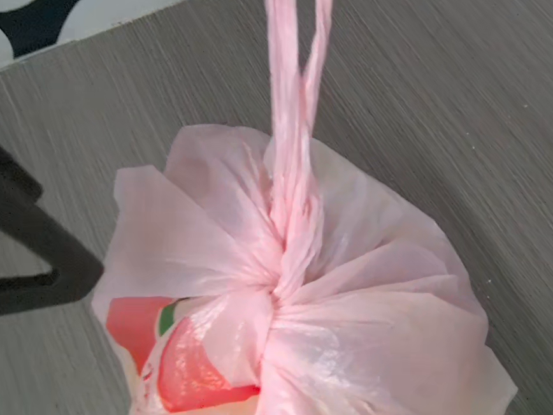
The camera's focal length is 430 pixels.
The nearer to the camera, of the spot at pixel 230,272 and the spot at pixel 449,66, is the spot at pixel 230,272.
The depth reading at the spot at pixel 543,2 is 17.0 inches.
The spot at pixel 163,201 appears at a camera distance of 9.3 inches.
